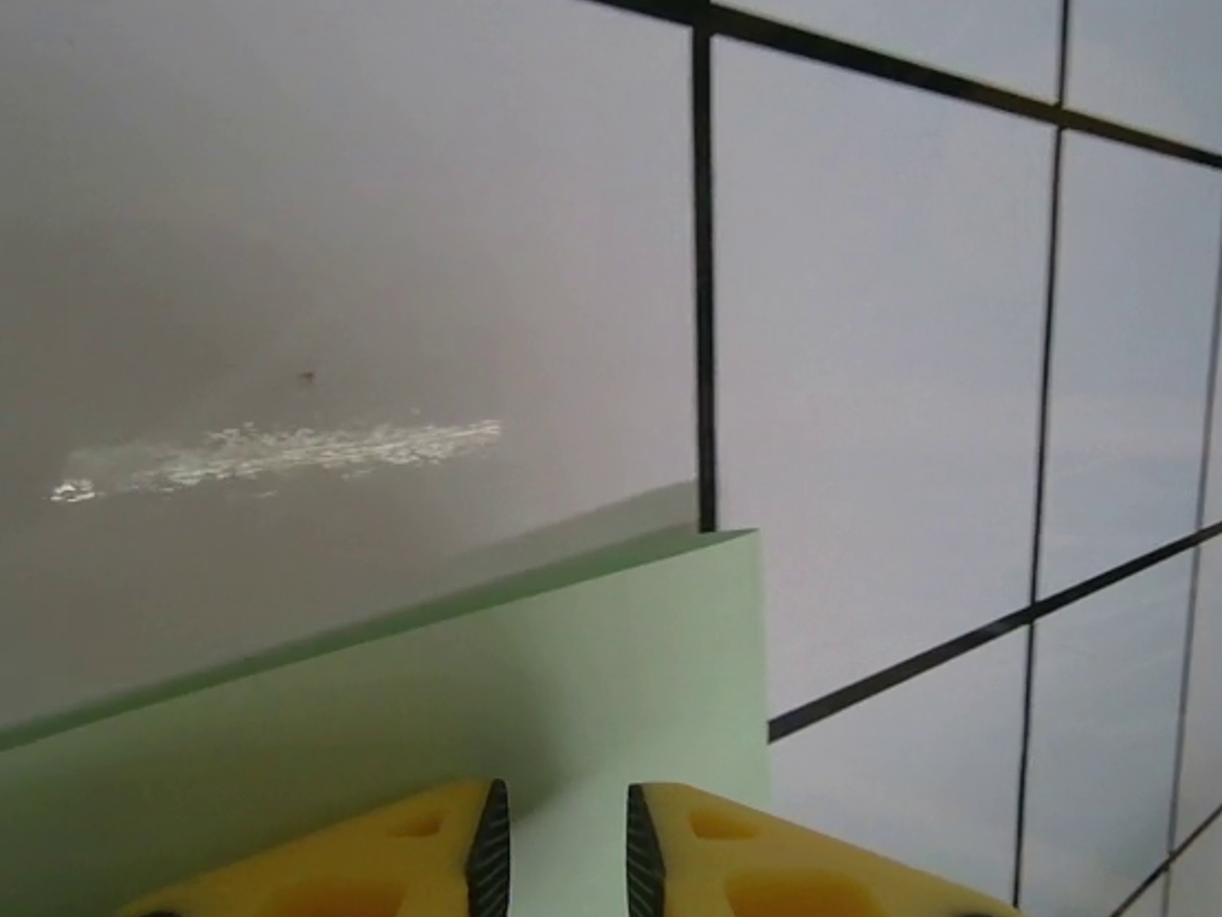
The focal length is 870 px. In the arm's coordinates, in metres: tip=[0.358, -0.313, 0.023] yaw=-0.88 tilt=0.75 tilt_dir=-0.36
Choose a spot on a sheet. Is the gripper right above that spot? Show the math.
Sheet: at (409, 722)
Where the gripper would land: (516, 790)
Offset right in the picture ≈ -0.014 m
Offset up in the picture ≈ 0.011 m
Picture right, in the arm's axes = (cos(yaw), sin(yaw)) = (cos(-0.88), sin(-0.88)) = (0.637, -0.771)
Picture up, in the arm's axes = (-sin(yaw), cos(yaw)) = (0.771, 0.637)
Move = offset right × picture right + offset up × picture up = -0.014 × (0.637, -0.771) + 0.011 × (0.771, 0.637) = (0.000, 0.018) m
Target = tip + move = (0.358, -0.313) + (0.000, 0.018) = (0.358, -0.295) m
Length of the move = √(0.000² + 0.018²) = 0.018 m
Lined up (within 0.02 m)? 0.018 < 0.02, so yes
